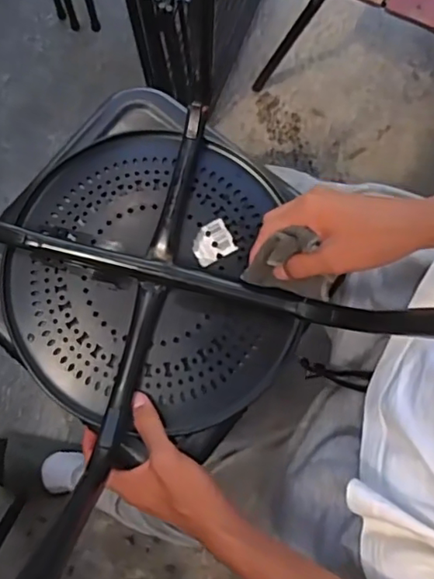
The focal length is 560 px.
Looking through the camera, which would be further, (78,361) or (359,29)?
(359,29)

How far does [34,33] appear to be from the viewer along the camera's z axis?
134.7cm

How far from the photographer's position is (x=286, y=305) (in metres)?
0.522

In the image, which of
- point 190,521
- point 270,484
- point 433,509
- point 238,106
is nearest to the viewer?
point 433,509

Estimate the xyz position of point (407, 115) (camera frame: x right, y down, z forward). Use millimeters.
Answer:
(437, -407, 1323)

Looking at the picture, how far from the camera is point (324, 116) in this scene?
1.362 metres

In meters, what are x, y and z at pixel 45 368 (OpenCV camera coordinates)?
(-0.160, 0.072, 0.520)

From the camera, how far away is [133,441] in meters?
0.522

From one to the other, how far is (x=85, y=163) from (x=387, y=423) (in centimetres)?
35.7

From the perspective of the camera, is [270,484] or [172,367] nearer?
[172,367]

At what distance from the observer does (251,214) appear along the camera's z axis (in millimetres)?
552

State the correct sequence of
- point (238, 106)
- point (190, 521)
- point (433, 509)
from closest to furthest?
point (433, 509) → point (190, 521) → point (238, 106)

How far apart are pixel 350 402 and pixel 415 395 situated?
0.098m

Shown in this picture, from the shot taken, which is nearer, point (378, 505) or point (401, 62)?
point (378, 505)

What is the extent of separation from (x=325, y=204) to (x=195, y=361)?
0.182 m

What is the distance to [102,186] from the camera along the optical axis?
0.543 meters

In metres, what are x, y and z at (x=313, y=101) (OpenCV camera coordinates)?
(0.233, -0.460, 1.359)

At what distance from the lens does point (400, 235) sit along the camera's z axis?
1.495 ft

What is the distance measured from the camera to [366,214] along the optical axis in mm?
464

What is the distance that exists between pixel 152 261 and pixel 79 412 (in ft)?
0.496

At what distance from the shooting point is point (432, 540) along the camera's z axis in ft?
1.393

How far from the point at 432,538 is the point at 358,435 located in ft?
0.391

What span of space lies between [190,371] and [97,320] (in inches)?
3.86
